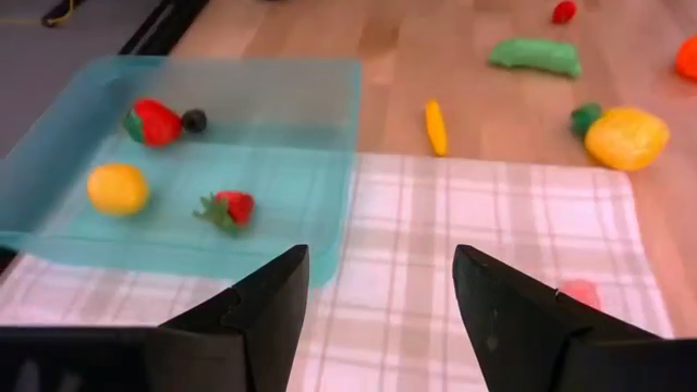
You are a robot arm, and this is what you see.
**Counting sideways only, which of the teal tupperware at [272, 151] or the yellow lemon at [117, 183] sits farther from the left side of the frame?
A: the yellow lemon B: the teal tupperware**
B

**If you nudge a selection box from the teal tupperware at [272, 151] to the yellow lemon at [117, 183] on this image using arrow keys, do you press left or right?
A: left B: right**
A

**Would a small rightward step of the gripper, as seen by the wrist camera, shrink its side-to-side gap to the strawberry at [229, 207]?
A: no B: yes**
A

